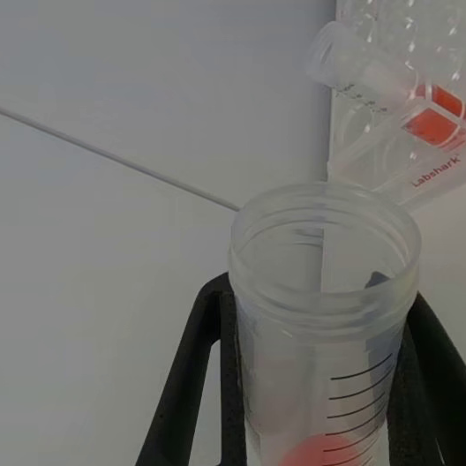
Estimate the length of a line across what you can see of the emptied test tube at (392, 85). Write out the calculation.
Physical size ≈ 3.1 cm
Endpoints: (376, 112), (406, 64)
Size in the image = √((406 - 376)² + (112 - 64)²) = 57 px
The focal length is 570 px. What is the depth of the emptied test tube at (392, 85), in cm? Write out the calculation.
Distance = focal length × physical size / size in the image = 570 × 3.1 / 57 = 31.0 cm
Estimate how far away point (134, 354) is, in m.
0.381
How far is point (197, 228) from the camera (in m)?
0.437
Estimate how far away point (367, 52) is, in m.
0.319
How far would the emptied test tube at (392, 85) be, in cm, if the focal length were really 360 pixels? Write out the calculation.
Distance = focal length × physical size / size in the image = 360 × 3.1 / 57 = 19.6 cm
